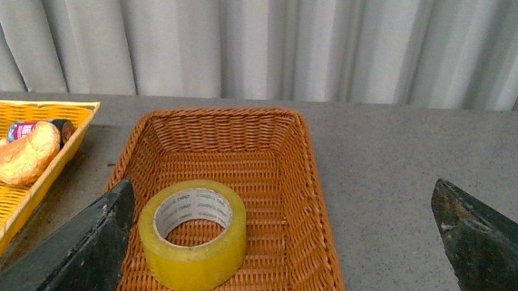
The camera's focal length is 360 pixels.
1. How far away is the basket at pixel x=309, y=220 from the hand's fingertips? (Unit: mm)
The basket at pixel x=309, y=220 sits 307 millimeters from the gripper's fingertips.
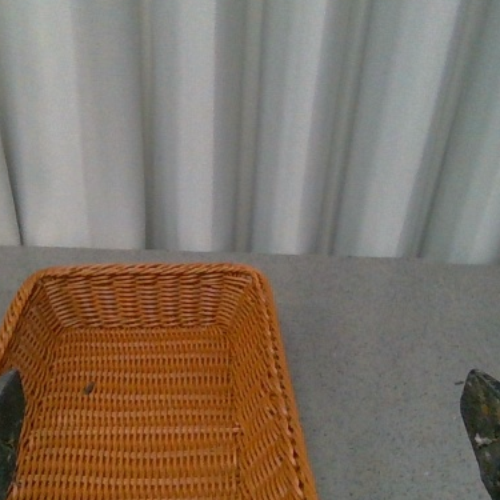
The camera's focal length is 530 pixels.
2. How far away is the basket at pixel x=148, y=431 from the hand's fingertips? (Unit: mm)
The basket at pixel x=148, y=431 sits 349 millimeters from the gripper's fingertips.
